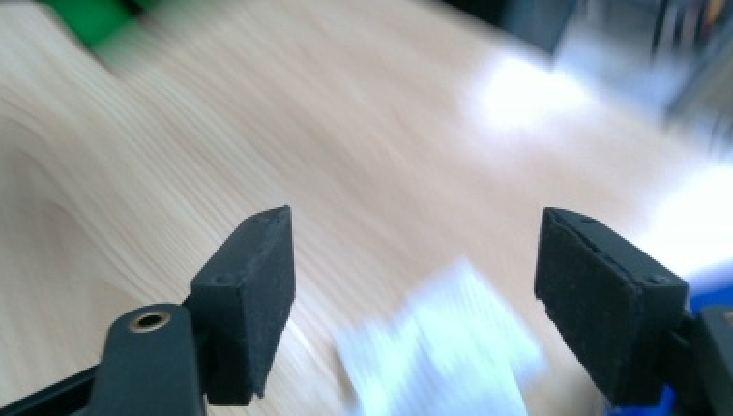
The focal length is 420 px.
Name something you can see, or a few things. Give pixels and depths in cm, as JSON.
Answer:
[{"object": "crumpled white paper", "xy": [438, 376], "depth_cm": 17.1}]

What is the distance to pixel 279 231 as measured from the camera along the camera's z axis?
0.092m

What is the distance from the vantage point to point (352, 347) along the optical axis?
0.583 ft

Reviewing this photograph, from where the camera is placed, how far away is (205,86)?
312 mm

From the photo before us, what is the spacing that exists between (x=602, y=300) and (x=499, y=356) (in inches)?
4.92

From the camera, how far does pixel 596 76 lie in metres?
2.183

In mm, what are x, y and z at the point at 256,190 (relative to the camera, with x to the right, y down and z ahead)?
(-62, -10, 241)

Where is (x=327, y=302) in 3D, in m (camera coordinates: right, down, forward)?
(-0.018, 0.044, 0.195)

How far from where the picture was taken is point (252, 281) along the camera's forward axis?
0.074m

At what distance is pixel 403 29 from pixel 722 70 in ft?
4.125

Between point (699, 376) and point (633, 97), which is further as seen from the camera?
point (633, 97)

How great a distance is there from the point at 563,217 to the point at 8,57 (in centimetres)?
37.2

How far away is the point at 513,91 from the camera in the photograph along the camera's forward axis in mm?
392

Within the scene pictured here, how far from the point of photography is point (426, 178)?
0.900 feet

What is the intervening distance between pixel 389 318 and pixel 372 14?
0.394 m

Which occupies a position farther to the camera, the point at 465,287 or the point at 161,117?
the point at 161,117

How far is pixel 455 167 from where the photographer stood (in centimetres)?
28.9

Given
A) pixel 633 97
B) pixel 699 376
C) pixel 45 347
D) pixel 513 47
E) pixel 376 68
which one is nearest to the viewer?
pixel 699 376
